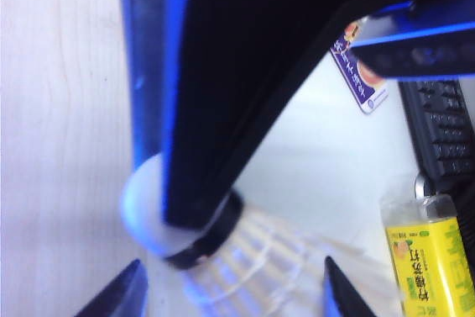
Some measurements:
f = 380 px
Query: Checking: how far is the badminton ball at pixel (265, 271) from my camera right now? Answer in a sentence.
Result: That's 9.7 cm.
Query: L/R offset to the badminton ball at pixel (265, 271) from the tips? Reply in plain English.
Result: For the badminton ball at pixel (265, 271): 0.7 cm to the right.
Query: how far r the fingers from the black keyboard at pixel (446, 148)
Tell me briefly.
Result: approx 41.7 cm
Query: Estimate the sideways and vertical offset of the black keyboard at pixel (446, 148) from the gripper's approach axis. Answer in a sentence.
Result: In the gripper frame, pointing the fingers straight at the black keyboard at pixel (446, 148) calls for a shift of 20.8 cm to the right and 19.0 cm down.
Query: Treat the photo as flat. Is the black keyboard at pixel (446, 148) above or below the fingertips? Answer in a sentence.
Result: In the photo, the black keyboard at pixel (446, 148) is above the fingertips.
